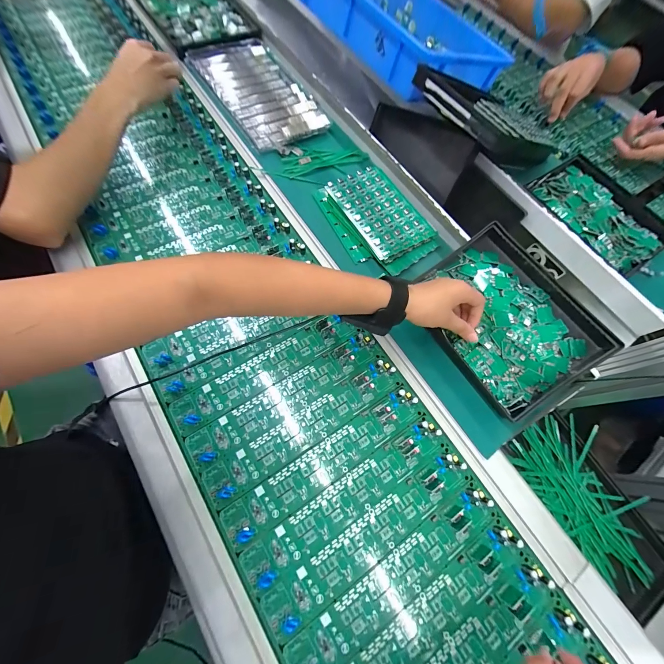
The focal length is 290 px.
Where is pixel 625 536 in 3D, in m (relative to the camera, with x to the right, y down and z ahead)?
(0.447, 0.311, 0.435)

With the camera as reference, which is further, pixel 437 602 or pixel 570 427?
pixel 570 427

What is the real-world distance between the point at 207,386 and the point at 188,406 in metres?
0.032

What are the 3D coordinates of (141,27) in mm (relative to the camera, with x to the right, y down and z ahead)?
(-446, -713, 669)

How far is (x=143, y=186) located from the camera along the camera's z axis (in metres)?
0.496

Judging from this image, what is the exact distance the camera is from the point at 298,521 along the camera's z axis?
332 millimetres

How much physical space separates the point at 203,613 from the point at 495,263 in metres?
0.549

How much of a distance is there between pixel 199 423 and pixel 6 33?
953 millimetres

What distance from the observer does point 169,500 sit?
12.78 inches

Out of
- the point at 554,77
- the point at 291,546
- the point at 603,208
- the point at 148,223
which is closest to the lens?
the point at 291,546

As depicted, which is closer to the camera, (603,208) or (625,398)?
(625,398)

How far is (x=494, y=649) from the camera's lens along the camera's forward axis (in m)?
0.306

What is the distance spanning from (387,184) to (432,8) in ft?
1.552

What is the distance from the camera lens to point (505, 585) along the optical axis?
0.327m

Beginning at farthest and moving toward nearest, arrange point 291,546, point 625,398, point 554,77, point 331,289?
point 554,77
point 625,398
point 291,546
point 331,289

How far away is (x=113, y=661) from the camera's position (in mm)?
250

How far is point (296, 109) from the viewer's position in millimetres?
551

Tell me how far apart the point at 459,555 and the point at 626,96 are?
3.650ft

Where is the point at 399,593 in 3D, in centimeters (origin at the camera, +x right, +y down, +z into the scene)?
(7.4, 28.9, 31.6)

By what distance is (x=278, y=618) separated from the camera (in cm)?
29.9

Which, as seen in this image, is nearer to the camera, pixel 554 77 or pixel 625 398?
pixel 625 398

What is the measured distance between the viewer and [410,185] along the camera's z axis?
476 millimetres

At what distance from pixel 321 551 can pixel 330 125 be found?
683mm
